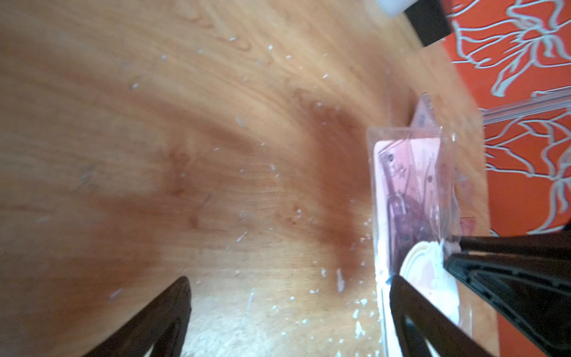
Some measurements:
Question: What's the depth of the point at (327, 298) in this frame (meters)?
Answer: 0.177 m.

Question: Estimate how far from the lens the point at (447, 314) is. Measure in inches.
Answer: 6.2 in.

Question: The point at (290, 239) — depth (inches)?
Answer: 6.3 in.

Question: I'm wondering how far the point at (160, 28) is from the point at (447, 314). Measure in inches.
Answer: 10.9 in.

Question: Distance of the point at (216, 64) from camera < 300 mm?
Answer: Yes.

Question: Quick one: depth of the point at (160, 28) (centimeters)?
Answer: 12.0 cm.

